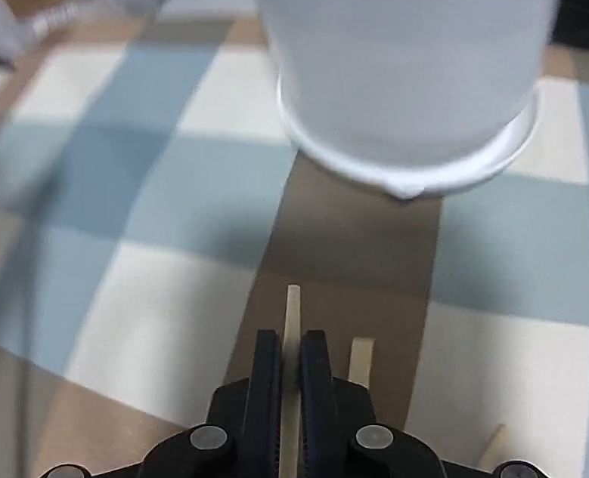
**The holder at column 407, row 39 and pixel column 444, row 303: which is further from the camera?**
Pixel column 444, row 303.

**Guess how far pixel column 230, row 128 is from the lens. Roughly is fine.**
20 cm.

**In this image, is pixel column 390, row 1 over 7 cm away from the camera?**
Yes.

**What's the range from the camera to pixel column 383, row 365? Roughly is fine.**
14 cm.

